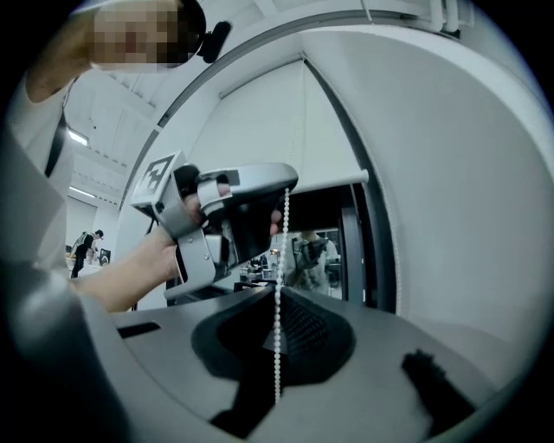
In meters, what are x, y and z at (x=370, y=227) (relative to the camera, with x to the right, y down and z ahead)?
(0.170, 0.009, 0.215)

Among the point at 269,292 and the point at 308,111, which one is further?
the point at 308,111

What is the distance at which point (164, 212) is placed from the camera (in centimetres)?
9.3

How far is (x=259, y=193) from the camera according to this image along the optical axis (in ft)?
0.42

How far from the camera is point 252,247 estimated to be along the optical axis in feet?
0.54

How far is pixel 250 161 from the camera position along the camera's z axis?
0.36 m

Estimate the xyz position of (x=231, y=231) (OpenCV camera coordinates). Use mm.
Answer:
(-60, 11, 162)

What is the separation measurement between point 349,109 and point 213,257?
475 mm

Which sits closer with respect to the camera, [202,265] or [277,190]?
[202,265]

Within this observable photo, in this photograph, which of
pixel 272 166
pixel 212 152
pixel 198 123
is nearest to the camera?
pixel 272 166

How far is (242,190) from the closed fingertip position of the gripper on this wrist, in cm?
8.8

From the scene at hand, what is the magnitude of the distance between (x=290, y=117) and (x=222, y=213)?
0.41m

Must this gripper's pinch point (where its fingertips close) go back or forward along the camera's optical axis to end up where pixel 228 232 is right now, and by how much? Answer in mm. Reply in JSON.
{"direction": "forward", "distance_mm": 54}

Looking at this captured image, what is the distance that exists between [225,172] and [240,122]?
21.69 inches

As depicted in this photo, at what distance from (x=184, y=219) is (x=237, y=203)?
52 millimetres

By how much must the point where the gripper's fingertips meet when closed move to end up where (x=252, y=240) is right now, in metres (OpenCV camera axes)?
(-0.027, -0.030, 0.058)

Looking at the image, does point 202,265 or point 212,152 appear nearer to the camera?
point 202,265

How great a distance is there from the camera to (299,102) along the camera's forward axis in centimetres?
36.6

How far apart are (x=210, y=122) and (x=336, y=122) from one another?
805 mm

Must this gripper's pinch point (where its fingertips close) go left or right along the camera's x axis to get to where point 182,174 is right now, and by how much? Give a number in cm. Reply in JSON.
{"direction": "left", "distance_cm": 8.5}

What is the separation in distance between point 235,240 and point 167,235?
3.07 inches

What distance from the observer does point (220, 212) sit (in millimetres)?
126

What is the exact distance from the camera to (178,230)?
0.333ft

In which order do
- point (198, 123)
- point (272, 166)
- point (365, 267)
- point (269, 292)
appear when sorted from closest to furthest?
point (269, 292) < point (272, 166) < point (365, 267) < point (198, 123)

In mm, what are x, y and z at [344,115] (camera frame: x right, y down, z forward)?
(192, -314, 293)

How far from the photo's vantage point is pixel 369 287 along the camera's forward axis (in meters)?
0.21

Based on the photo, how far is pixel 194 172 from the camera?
0.11 m
